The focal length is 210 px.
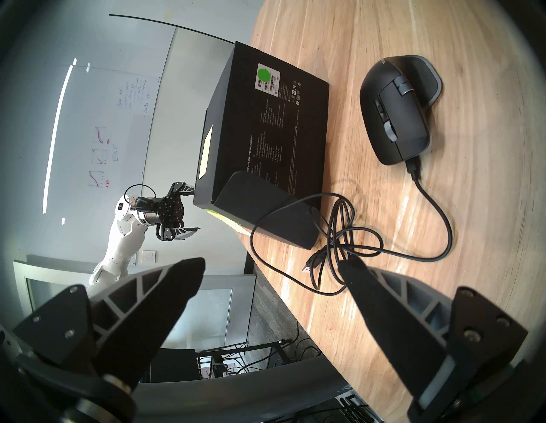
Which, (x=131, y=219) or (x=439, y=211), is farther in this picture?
(x=131, y=219)

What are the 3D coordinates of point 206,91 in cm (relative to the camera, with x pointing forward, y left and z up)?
(193.7, 61.9, 111.2)

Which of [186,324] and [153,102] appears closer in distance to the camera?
[153,102]

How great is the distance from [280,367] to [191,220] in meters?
1.791

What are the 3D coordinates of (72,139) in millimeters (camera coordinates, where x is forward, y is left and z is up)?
(1502, 1732, 581)

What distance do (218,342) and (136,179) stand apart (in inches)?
79.67

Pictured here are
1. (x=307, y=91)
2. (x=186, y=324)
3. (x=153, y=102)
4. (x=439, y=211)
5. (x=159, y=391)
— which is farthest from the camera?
(x=186, y=324)

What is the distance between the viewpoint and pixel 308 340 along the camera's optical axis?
1.387m

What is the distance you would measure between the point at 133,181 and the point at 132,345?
83.06 inches

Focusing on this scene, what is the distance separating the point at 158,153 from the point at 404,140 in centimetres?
207.4

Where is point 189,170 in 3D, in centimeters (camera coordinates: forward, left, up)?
(197.2, 78.7, 33.7)

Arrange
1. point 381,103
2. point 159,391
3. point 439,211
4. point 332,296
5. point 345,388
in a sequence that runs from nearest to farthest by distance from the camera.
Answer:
point 439,211, point 381,103, point 332,296, point 159,391, point 345,388

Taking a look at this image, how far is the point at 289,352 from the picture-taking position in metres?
1.564

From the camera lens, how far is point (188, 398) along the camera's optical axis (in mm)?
323

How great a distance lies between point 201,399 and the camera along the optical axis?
13.00 inches

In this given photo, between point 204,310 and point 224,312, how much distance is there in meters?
0.242

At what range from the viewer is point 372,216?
219mm

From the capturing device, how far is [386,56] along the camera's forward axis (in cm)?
21.3

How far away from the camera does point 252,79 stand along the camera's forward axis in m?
0.254

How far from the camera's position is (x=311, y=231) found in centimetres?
27.7

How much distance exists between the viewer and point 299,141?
28.2cm

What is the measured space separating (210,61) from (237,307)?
2630mm

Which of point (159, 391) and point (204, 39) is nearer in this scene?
point (159, 391)
